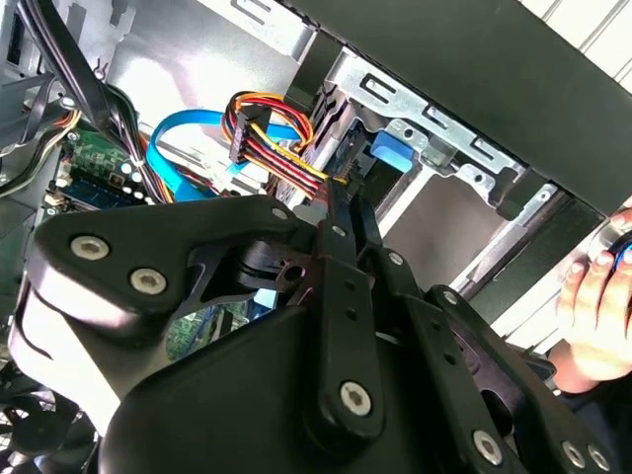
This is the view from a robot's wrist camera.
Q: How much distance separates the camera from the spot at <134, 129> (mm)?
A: approx. 231 mm
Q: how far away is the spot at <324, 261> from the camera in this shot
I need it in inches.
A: approx. 4 in
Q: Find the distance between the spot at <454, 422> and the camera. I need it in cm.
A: approx. 7 cm
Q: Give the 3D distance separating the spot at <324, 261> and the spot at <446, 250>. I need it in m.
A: approx. 0.15 m
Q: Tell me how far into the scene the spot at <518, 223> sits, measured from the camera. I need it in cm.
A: approx. 16 cm
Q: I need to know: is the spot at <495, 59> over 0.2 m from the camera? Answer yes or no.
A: no
